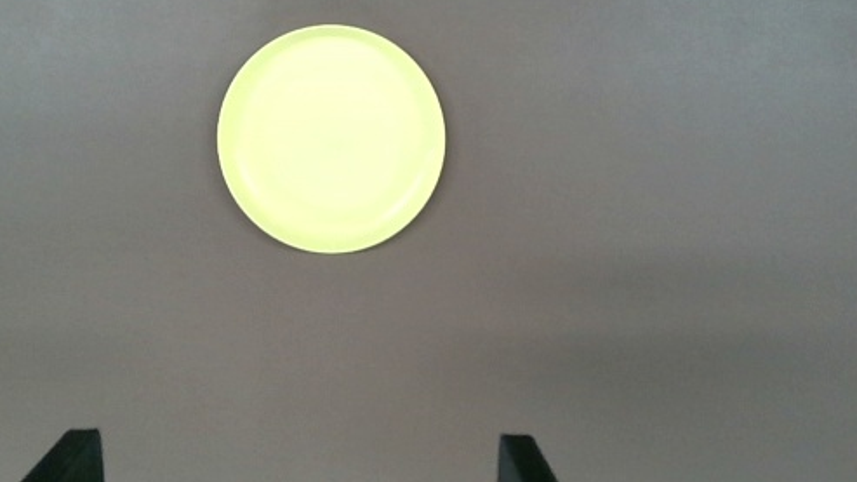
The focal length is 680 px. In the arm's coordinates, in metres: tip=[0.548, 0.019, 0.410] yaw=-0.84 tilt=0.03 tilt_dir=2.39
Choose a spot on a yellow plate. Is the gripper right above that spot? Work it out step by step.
Yellow plate: at (332, 140)
Going straight down, the gripper lands at: (347, 221)
Gap right in the image ≈ -0.012 m
Gap up in the image ≈ 0.067 m
Image right, in the arm's axes = (cos(yaw), sin(yaw)) = (cos(-0.84), sin(-0.84)) = (0.667, -0.745)
Image up, in the arm's axes = (-sin(yaw), cos(yaw)) = (0.745, 0.667)
Move = gap right × image right + gap up × image up = -0.012 × (0.667, -0.745) + 0.067 × (0.745, 0.667) = (0.042, 0.054) m
Target = tip + move = (0.548, 0.019) + (0.042, 0.054) = (0.590, 0.073) m
Distance to move = √(0.042² + 0.054²) = 0.068 m
Lined up (within 0.02 m)? 0.068 ≥ 0.02, so no
